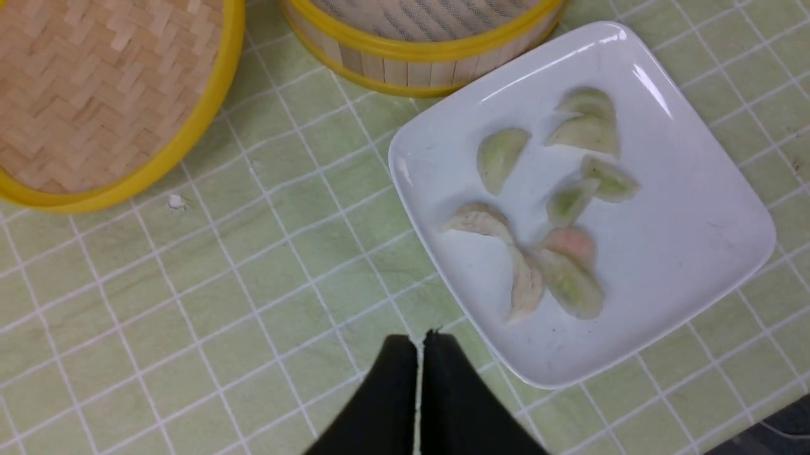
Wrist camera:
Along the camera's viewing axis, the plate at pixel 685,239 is 44.5 centimeters out.
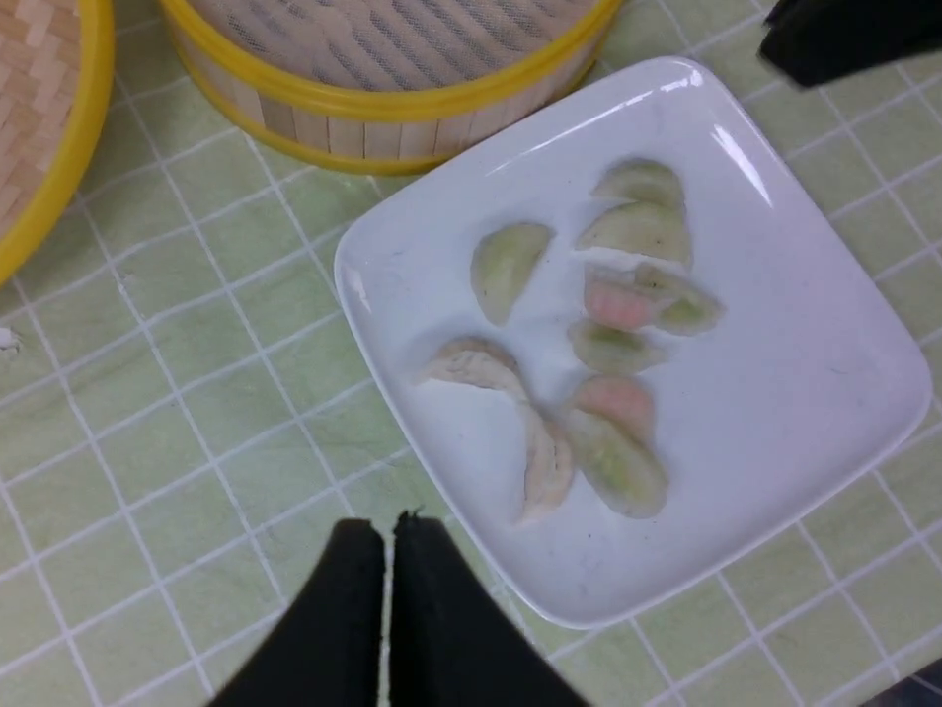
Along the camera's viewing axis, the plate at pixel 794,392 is 44.9 centimeters out.
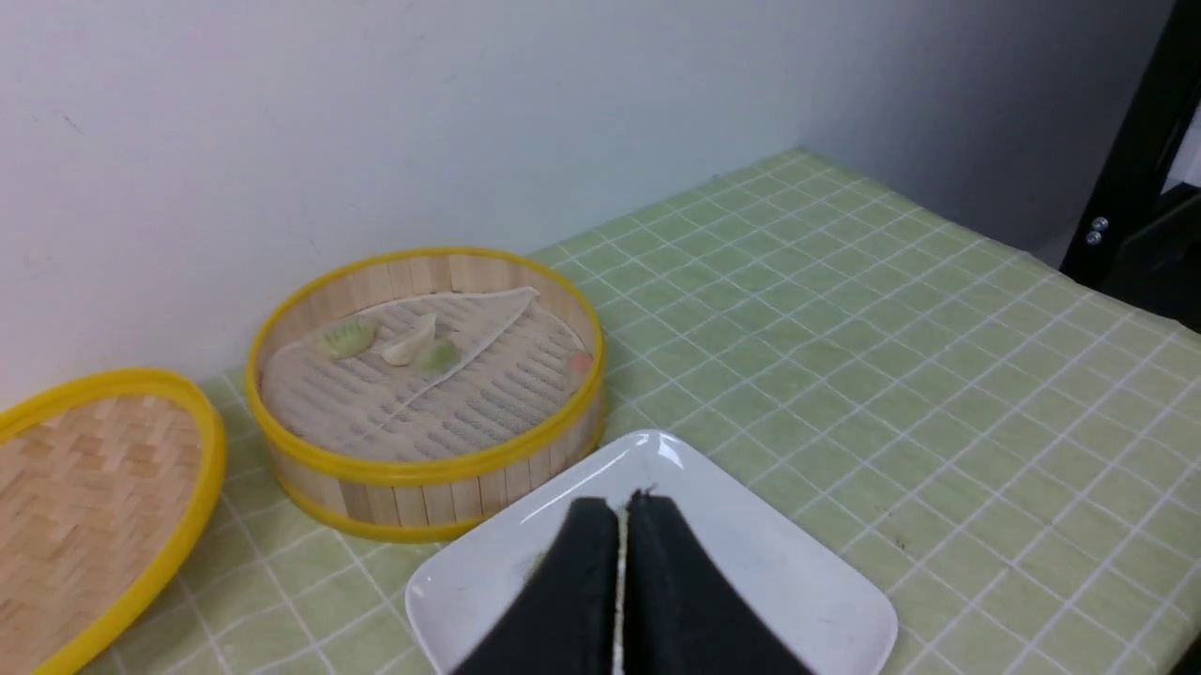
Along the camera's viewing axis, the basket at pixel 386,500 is 54.9 centimeters out.
